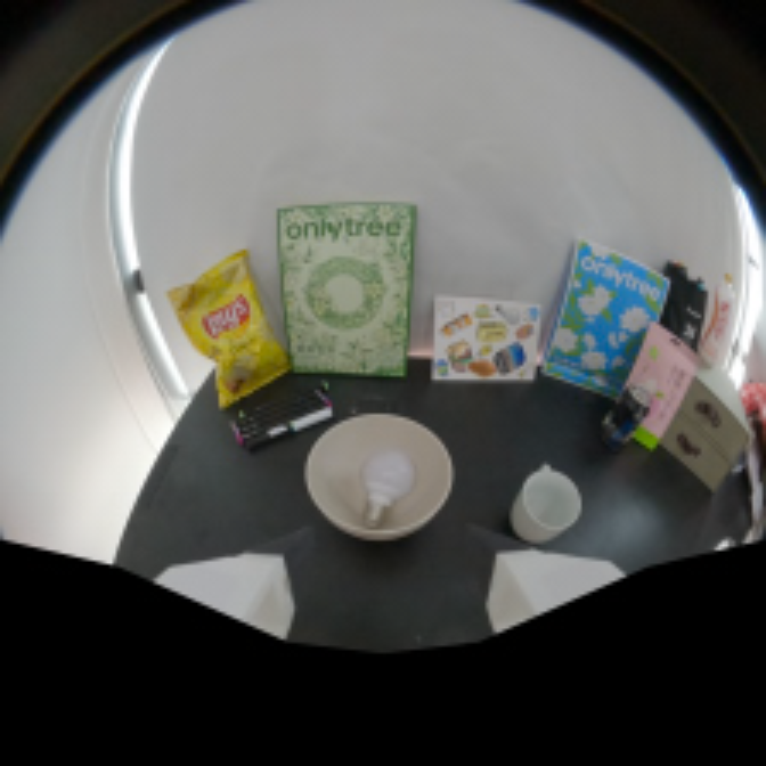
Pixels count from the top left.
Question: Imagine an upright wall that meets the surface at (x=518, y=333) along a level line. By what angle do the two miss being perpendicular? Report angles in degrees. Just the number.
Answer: 69

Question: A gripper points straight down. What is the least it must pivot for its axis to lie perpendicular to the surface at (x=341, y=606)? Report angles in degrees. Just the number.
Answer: 0

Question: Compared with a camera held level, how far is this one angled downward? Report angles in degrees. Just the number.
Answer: 39

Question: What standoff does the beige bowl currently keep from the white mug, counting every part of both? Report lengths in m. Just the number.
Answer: 0.070

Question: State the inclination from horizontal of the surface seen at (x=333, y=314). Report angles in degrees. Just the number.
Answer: 84

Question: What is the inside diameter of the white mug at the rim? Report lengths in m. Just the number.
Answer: 0.070

